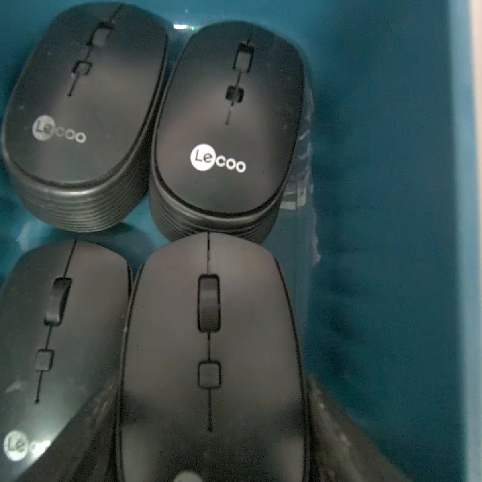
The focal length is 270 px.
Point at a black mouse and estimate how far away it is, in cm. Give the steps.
Location: (225, 303)
Endpoints: (123, 357), (300, 357)
Span in pixels = 300 - 123 = 177 px
Physical span ≈ 5.5 cm
Distance from the camera = focal length × physical span / span in pixels = 270 × 5.5 / 177 = 8.4 cm
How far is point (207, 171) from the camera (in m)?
0.108
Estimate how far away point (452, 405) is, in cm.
6.8
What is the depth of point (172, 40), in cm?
13.8
